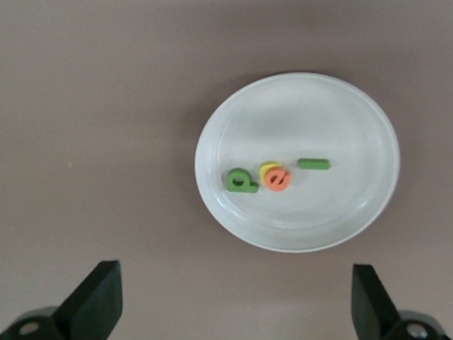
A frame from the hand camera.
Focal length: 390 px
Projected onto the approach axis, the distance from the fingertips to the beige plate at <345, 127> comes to 22.7 centimeters.
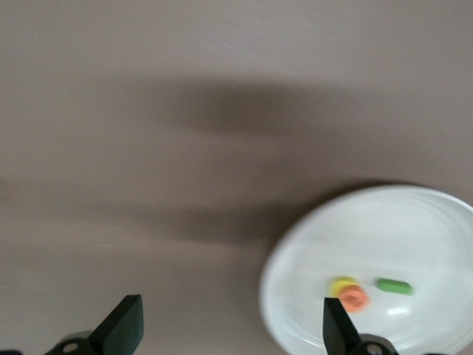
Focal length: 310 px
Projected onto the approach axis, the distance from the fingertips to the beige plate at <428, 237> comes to 9.1 centimeters.
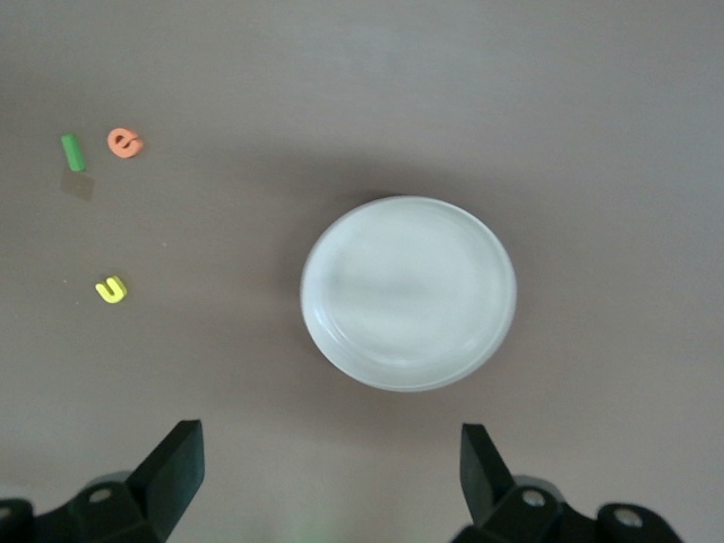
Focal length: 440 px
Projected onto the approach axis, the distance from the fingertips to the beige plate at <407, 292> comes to 26.5 centimeters.
